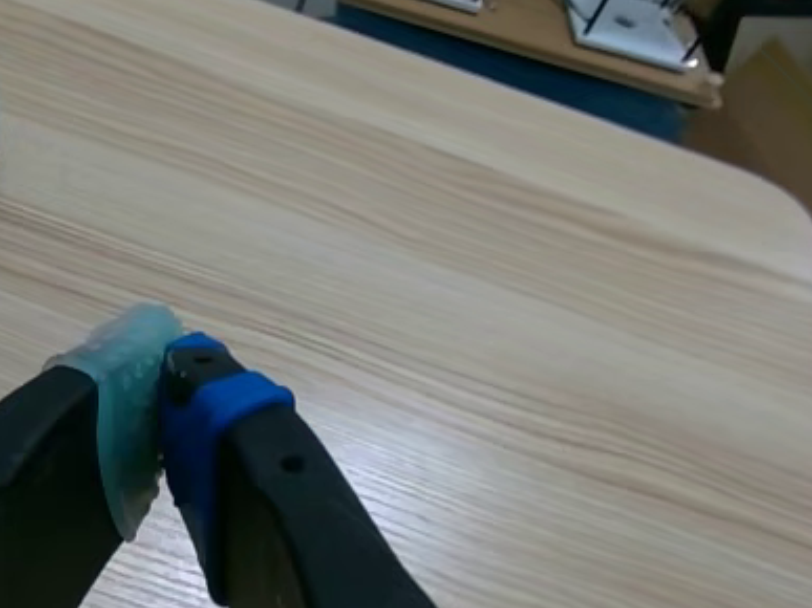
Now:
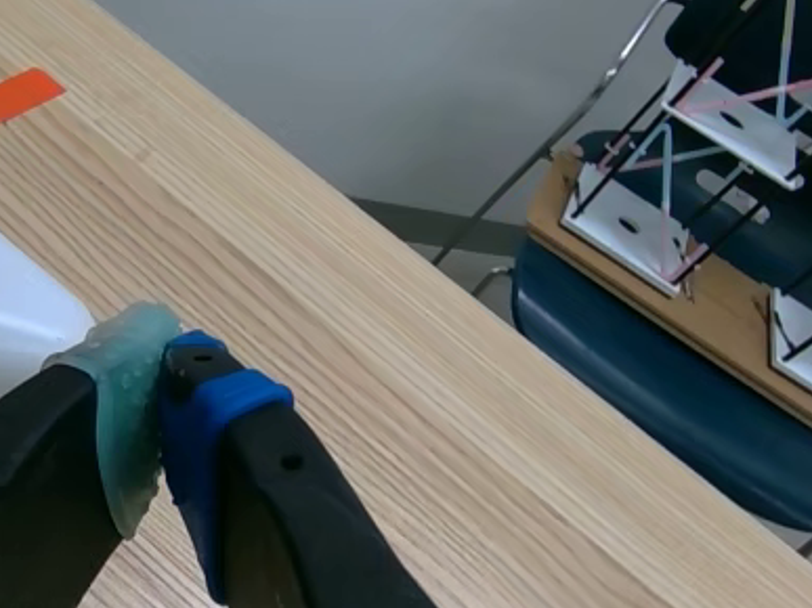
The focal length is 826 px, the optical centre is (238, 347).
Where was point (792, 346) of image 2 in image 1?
[587, 21]
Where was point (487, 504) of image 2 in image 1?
[334, 140]
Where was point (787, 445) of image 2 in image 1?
[607, 104]
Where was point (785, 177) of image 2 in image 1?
out of view
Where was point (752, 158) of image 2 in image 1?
out of view
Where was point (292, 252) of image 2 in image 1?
[121, 13]
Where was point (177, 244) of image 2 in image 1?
[27, 32]
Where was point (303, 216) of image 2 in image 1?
out of view
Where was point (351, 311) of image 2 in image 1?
[184, 41]
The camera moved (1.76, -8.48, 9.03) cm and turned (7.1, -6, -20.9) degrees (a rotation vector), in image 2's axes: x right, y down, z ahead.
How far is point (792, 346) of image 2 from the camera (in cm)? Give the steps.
In image 1: (587, 21)
Lens distortion: too large to triangulate
Estimated depth ≈ 94.2 cm
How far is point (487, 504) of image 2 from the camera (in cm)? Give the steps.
In image 1: (334, 140)
Lens distortion: small
Without the rotation = (334, 140) rotated by (-7.1, 6, 20.9) degrees = (468, 304)
Parallax in y = 304 − 504 = -200 px
Pixels from centre = 304 − 347 = -43 px
Depth = (focal length × move down − pixels from centre × move ahead) / parallax = (826 × (-8.48) − (-43) × 9.03) / (-200) = (-7004.48 − (-388.29)) / (-200) = -6616.19 / (-200) = 33.1 cm
